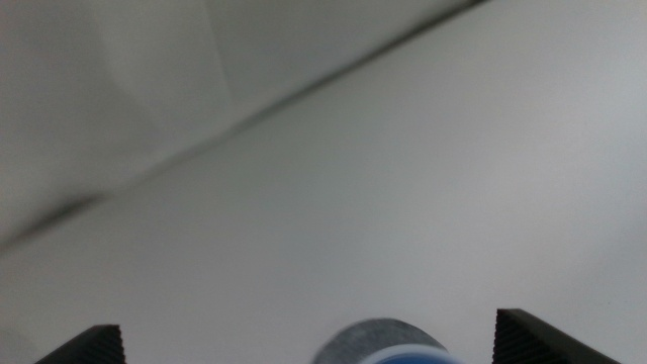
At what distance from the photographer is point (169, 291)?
274 mm

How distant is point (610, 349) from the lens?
253 mm

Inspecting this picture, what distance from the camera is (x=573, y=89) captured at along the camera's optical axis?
0.300 m

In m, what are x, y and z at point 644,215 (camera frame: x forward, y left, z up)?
(0.274, -0.192, -0.020)

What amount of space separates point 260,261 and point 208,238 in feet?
0.117

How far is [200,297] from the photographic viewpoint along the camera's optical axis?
0.273m

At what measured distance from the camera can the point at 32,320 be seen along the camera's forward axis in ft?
0.892

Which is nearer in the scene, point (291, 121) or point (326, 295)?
point (326, 295)

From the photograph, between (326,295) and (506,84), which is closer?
(326,295)

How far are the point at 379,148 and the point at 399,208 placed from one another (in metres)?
0.042

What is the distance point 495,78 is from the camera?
305 mm

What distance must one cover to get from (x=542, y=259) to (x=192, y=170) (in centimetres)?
22.1

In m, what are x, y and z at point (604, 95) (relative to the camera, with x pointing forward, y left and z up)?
(0.299, -0.183, 0.057)

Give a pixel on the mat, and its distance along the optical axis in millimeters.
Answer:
[376, 335], 264 millimeters

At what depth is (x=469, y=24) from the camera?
0.318m

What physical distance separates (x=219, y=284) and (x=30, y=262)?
0.118 metres

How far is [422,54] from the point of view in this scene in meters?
0.313
